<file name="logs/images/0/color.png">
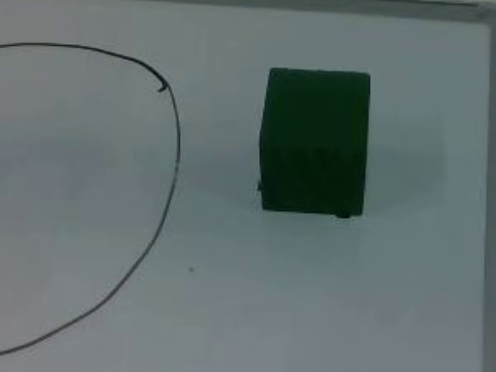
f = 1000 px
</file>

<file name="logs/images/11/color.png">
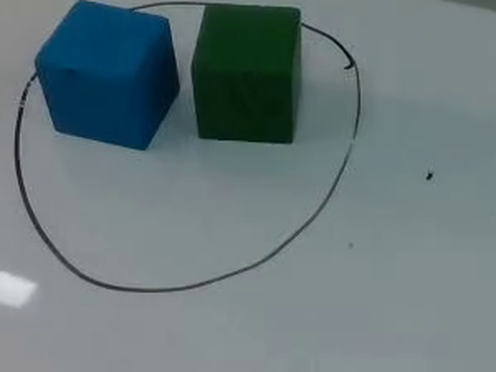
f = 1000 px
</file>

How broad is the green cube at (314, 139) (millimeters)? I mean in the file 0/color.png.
49 mm.

